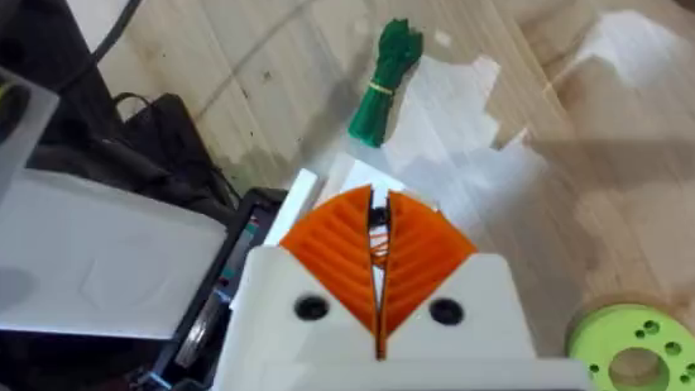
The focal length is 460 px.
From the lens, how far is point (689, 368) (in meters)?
0.316

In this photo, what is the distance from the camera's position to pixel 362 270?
153 mm

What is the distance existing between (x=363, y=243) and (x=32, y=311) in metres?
0.134

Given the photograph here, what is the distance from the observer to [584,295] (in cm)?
34.6

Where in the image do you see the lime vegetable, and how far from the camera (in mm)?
(640, 358), 333 mm

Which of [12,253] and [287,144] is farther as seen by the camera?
[287,144]

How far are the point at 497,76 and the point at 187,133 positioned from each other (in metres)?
0.284

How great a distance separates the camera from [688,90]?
1.035 feet

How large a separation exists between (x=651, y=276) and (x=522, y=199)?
10.6cm

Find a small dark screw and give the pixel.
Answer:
(379, 219)

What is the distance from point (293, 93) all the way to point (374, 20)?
9.4 centimetres

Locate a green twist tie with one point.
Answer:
[386, 80]

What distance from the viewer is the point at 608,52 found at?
33.0cm

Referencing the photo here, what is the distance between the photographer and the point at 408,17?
1.233 feet

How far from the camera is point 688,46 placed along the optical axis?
1.029 feet

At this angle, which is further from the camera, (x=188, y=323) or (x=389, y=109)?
(x=389, y=109)

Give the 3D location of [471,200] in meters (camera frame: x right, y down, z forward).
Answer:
(0.100, 0.004, 0.368)

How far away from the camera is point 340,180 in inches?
8.49

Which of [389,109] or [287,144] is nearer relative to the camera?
[389,109]

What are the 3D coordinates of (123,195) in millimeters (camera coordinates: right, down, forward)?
(-96, 0, 203)
